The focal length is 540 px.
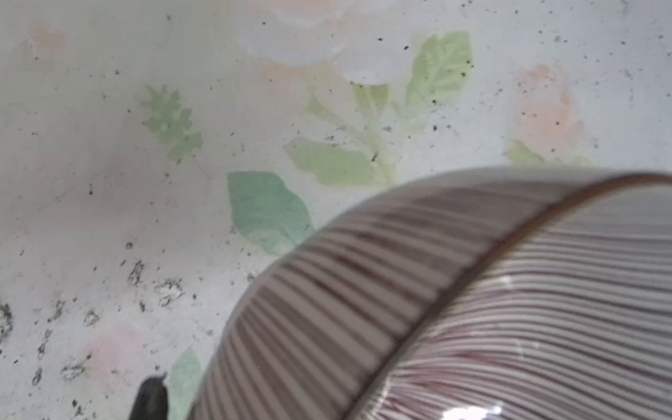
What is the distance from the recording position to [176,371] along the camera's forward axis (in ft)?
0.75

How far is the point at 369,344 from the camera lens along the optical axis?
0.07 m

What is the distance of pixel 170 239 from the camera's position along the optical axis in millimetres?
229

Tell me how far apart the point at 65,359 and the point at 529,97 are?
0.848ft

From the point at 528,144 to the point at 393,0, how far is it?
98 millimetres

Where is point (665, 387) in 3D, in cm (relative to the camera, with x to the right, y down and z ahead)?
(6.8, 3.4, 14.8)

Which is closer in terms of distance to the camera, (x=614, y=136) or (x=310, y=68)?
(x=310, y=68)

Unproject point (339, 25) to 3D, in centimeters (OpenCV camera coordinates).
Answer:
(0.1, -8.7, 26.9)

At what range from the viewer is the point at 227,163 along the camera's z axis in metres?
0.24

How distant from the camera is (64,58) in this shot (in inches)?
8.30

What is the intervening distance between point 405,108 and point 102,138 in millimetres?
150

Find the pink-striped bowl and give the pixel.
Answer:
[488, 389]

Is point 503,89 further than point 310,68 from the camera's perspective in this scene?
Yes

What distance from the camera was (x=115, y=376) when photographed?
21.8 cm

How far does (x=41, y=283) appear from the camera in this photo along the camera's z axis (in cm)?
20.6

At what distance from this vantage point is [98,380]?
0.705ft

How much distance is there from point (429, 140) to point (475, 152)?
2.5 cm

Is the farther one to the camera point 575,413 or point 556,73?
point 556,73
